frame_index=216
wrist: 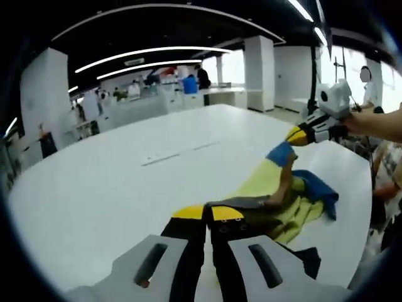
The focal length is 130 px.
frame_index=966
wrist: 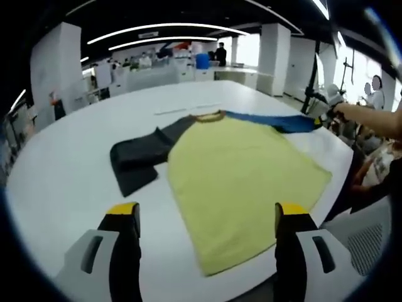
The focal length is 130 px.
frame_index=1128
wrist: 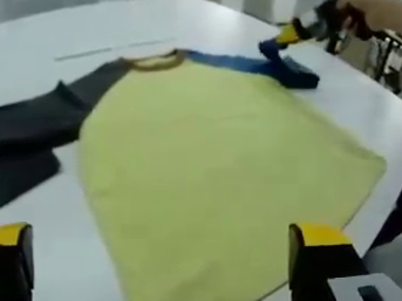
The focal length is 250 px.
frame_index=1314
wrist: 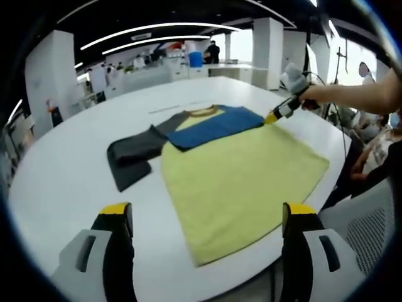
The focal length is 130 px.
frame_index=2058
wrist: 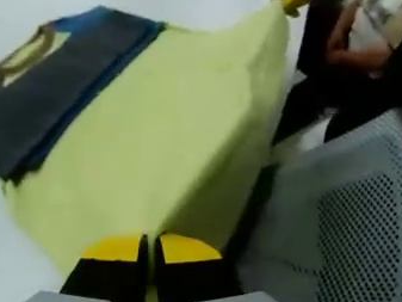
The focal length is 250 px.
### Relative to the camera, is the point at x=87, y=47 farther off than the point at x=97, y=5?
no

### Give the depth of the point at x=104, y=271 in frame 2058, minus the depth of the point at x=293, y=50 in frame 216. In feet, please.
-9.2 ft

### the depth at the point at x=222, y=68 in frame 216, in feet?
about 17.6 ft

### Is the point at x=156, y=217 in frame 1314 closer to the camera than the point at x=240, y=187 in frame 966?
yes

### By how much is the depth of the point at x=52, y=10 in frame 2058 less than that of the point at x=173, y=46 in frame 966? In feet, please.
14.4 ft

